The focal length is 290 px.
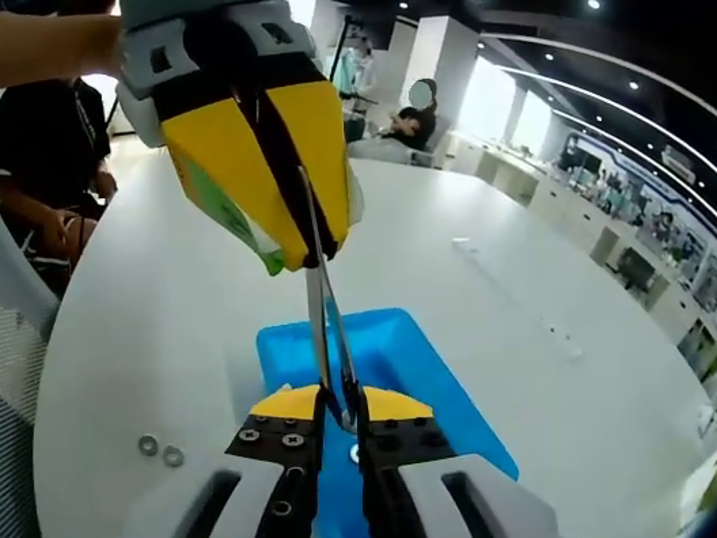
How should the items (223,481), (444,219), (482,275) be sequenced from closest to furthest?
(223,481) → (482,275) → (444,219)

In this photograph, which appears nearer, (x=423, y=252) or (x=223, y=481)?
(x=223, y=481)

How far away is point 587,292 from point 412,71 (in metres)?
4.270

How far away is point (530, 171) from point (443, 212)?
2.590m

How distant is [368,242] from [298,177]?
35.4 centimetres

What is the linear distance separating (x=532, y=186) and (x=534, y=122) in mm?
2883

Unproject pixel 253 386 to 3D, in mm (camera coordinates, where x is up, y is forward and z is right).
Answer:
(-91, 198, -80)

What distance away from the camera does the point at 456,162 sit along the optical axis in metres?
3.241

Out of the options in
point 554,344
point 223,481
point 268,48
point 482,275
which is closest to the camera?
point 223,481

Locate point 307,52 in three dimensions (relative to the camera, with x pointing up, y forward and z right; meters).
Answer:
(0.073, 0.076, -0.016)

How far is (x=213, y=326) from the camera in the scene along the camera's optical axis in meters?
0.231

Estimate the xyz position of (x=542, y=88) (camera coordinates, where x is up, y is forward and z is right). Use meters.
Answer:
(3.303, 3.771, 3.519)

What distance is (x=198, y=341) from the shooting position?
0.213 metres

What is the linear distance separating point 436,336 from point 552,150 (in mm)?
5901

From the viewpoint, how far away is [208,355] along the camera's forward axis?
8.14 inches

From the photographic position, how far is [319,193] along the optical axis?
66 mm

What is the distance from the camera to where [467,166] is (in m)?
3.042

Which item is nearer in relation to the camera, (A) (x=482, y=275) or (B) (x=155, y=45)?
(B) (x=155, y=45)

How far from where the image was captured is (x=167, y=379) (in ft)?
0.574

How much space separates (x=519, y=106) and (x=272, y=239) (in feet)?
18.262

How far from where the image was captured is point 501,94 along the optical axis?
3.728m

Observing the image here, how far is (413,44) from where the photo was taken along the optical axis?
11.092 feet

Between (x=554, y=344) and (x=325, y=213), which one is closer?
(x=325, y=213)
